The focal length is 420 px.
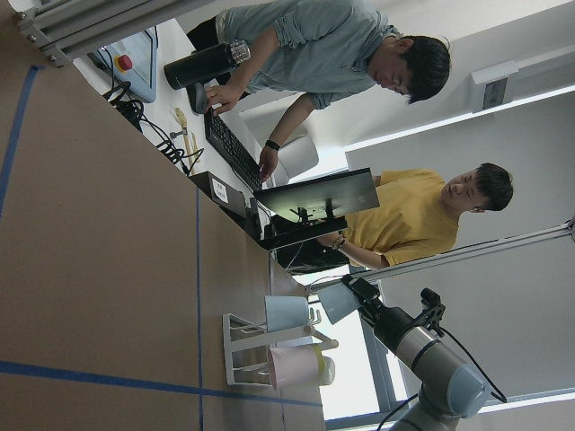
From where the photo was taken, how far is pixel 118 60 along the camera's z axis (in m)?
0.82

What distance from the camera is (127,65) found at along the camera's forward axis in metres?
0.83

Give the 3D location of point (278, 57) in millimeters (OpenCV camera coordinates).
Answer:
(-32, -584, 1516)

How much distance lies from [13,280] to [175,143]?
2.307 ft

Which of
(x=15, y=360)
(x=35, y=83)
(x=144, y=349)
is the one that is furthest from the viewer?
(x=144, y=349)

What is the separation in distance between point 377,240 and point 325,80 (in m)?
0.68

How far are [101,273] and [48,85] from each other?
243 mm

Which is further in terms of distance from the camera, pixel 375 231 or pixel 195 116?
pixel 375 231

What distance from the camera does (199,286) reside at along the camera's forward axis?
2.512 ft

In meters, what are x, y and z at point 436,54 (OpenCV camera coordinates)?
(0.467, -0.515, 1.313)

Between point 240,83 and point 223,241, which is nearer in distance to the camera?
point 223,241

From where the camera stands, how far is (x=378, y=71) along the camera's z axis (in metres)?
1.43

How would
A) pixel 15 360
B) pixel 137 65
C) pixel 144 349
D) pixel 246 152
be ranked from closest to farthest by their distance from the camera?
pixel 15 360 → pixel 144 349 → pixel 137 65 → pixel 246 152

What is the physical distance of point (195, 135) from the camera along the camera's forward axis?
1196mm

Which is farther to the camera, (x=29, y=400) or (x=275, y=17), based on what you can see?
(x=275, y=17)

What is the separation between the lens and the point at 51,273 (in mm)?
451

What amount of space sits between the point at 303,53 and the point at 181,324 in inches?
43.90

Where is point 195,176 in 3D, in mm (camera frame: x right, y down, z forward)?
(-231, -104, 1044)

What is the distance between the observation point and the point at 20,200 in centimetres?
43.5

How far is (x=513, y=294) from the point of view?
242.6 cm

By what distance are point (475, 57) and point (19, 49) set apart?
2.41m

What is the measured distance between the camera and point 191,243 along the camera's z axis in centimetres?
77.7

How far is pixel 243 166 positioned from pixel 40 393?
3.747 feet
